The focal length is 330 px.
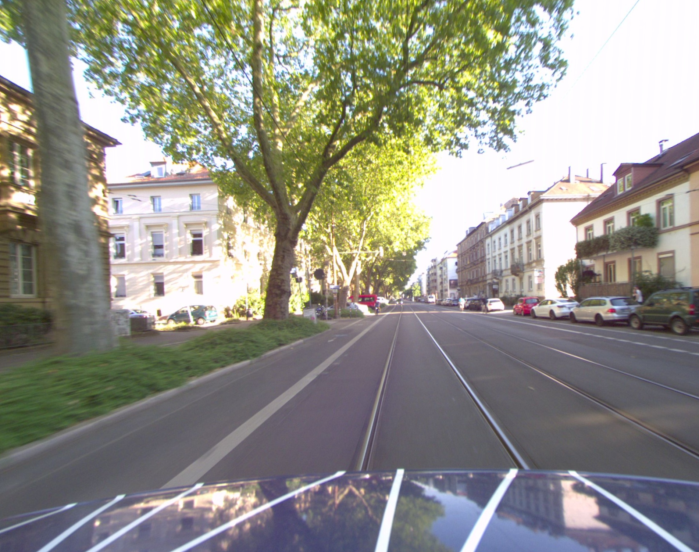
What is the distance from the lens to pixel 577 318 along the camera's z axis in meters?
16.5

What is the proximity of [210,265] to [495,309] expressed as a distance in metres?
28.5

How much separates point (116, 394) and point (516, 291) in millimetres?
45956

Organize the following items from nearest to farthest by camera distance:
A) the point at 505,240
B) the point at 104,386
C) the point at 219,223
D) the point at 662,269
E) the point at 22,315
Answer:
the point at 104,386
the point at 22,315
the point at 662,269
the point at 219,223
the point at 505,240

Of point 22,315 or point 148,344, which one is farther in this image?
point 148,344

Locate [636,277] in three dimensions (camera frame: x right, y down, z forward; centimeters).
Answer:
(1983, 1, 2031)

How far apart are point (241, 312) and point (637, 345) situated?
29.0 m

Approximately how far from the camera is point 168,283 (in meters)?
33.2

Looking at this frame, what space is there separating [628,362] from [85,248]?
1178 centimetres

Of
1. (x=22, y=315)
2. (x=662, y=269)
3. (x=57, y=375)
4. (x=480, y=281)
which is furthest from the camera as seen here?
(x=480, y=281)

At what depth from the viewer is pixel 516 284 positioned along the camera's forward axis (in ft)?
142

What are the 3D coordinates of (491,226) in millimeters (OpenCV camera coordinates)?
(24956, -8588, 55779)

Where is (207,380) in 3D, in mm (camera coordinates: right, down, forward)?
(-2923, 2261, 7531)

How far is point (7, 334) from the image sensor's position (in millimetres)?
13043

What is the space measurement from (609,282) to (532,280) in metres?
14.3

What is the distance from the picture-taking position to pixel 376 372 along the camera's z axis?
7.53 meters

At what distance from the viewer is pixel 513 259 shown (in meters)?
44.8

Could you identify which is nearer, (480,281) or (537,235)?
(537,235)

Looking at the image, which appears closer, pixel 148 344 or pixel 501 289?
pixel 148 344

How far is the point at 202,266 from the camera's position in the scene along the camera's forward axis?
32.5 metres

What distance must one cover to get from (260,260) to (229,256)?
298 inches

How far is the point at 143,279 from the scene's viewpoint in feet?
110

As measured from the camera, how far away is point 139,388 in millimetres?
6028
